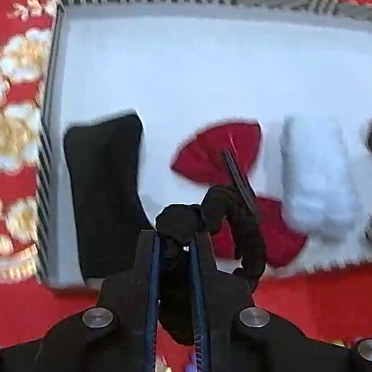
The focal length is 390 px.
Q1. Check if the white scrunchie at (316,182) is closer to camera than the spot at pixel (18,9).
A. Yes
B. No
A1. A.

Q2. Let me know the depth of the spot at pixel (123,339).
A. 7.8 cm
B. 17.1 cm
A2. A.

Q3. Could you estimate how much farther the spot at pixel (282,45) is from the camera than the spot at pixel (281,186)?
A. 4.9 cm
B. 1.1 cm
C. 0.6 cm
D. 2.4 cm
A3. A.

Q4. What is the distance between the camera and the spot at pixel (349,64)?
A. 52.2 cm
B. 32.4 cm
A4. B.

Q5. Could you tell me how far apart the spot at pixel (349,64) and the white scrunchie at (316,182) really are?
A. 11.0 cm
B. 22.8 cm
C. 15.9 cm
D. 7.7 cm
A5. C.

